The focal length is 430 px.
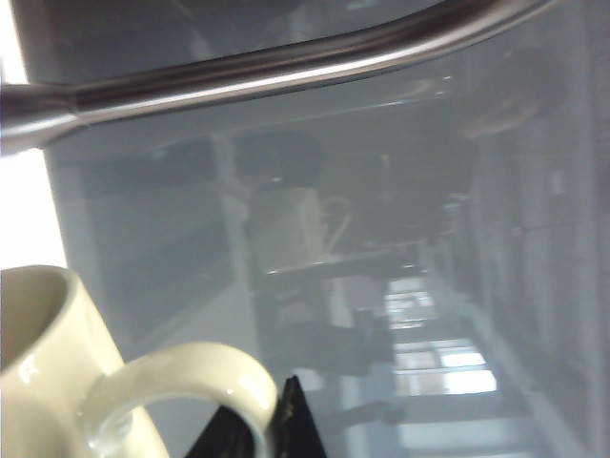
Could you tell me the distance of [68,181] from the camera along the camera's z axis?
33.9 cm

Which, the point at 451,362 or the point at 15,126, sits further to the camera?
the point at 451,362

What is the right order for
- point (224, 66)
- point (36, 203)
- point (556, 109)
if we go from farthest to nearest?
point (36, 203)
point (556, 109)
point (224, 66)

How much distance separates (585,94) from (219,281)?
0.290m

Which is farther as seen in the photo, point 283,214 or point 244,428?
point 283,214

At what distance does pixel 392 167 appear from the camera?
1.018 feet

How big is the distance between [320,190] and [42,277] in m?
0.228

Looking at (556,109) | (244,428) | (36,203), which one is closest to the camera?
(244,428)

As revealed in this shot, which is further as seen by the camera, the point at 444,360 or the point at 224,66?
the point at 444,360

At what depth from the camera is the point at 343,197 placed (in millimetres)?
318

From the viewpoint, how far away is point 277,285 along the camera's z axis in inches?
13.19

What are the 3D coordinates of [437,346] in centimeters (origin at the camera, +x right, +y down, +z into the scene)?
(9.7, 9.1, 33.1)

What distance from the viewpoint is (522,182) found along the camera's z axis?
302mm

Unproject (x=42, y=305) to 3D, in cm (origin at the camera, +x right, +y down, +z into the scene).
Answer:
(-6.7, 1.9, 10.8)

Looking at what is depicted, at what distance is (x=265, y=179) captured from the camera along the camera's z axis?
32.2cm

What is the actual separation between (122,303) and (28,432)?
30.2cm

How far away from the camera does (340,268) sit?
0.327 m

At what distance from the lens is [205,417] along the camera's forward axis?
361 mm

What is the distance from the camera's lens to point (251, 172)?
1.057 ft

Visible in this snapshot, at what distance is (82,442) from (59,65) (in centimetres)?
32.6

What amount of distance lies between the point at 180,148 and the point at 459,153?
20.3 centimetres

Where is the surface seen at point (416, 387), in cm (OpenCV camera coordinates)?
(8.3, 12.4, 33.8)

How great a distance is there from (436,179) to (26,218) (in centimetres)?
30.5
